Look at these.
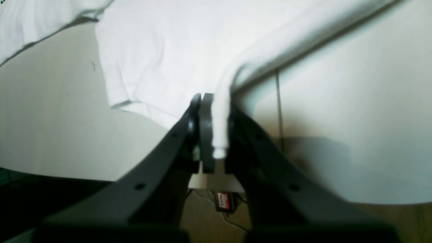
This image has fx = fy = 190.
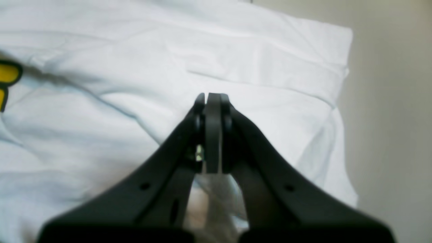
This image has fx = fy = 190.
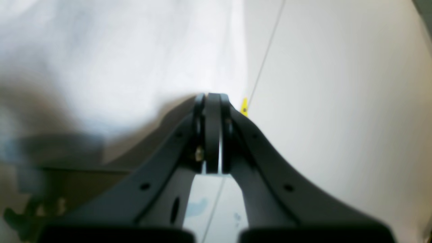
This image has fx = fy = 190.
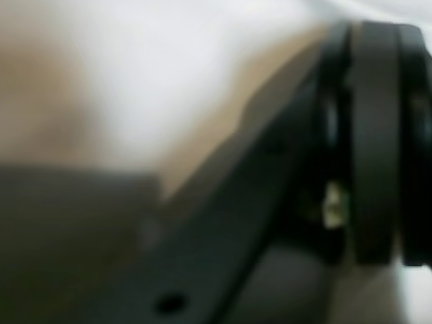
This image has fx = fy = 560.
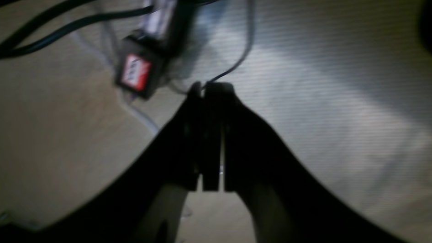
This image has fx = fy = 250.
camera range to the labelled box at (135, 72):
53.2 cm
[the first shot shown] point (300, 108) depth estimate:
10.0 cm
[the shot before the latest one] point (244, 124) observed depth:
13.2 cm
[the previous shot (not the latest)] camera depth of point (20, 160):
13.0 cm
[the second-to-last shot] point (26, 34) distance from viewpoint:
12.8 cm
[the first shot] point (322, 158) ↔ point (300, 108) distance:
2.9 cm
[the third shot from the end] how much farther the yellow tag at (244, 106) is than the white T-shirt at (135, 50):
5.6 cm
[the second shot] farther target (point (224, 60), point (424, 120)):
point (424, 120)
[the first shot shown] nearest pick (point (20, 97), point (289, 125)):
point (289, 125)
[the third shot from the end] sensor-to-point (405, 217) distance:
46.4 cm
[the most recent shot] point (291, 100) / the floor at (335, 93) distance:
9.1 cm
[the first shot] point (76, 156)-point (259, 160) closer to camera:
point (259, 160)
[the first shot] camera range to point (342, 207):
5.0 cm
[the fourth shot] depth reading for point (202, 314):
6.1 cm
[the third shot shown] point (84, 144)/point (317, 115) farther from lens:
point (317, 115)
